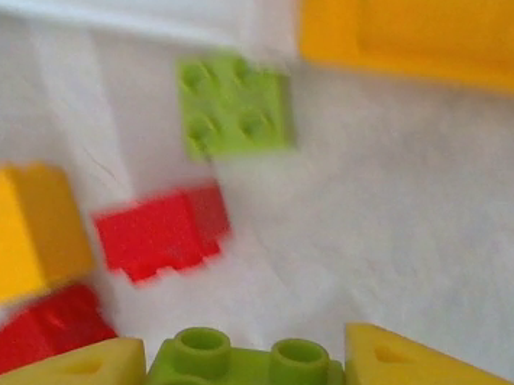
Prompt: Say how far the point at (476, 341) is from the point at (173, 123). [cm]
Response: 11.7

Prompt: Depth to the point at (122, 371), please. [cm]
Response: 7.7

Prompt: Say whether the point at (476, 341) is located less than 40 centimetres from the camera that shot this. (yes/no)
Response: yes

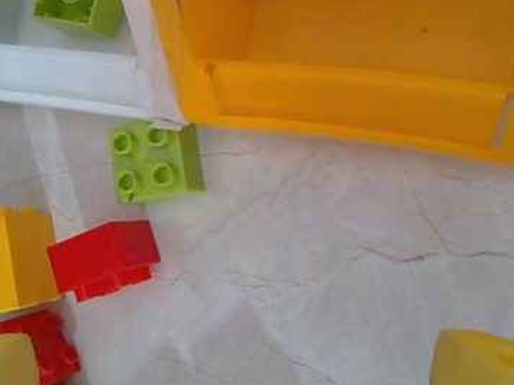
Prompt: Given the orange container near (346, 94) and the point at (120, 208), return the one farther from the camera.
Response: point at (120, 208)

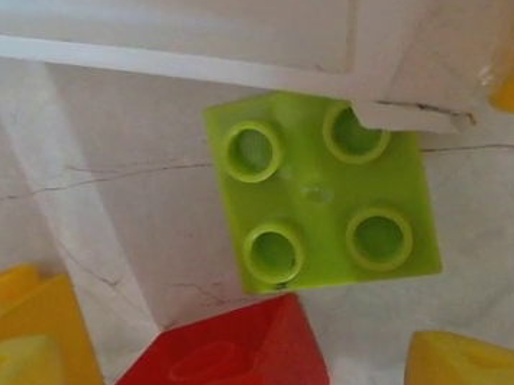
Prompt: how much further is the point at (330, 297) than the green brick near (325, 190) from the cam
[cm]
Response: 2.5

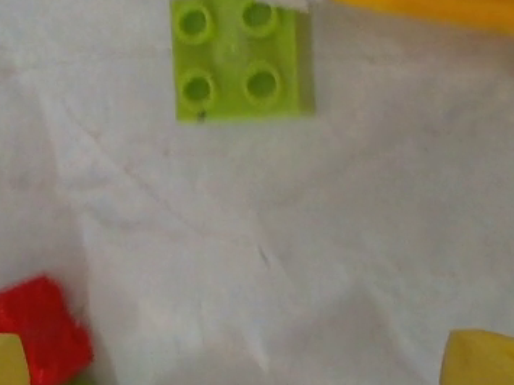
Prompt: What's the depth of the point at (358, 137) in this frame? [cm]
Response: 14.8

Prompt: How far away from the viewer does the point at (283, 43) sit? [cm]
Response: 13.0

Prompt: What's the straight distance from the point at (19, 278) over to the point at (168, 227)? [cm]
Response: 5.7

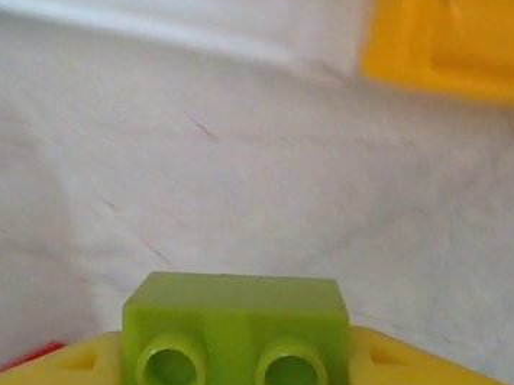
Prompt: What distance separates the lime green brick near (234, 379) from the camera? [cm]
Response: 8.0

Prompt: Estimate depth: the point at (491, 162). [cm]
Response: 16.1

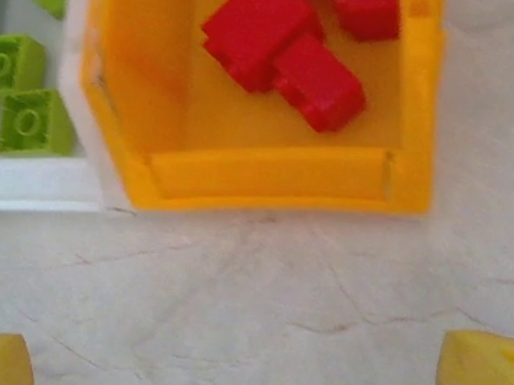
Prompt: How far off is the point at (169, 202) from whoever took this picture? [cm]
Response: 23.1

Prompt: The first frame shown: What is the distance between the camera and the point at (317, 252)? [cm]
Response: 18.6

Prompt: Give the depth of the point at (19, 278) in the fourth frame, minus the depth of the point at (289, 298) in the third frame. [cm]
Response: 7.2

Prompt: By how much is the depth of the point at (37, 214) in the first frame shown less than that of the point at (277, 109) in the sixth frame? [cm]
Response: 7.6

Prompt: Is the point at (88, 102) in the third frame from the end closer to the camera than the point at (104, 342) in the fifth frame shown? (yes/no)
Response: no

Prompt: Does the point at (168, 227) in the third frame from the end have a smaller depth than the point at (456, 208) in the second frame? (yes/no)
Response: yes

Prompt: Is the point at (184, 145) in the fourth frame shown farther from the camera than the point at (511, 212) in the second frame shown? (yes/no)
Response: no

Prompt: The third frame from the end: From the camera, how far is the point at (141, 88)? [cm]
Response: 16.3

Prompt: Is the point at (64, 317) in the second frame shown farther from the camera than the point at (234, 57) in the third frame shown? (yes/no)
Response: yes

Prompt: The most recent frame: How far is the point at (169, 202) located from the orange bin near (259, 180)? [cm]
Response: 4.0

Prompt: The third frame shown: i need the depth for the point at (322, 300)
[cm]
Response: 11.3

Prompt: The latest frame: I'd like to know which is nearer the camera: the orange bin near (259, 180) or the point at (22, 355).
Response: point at (22, 355)

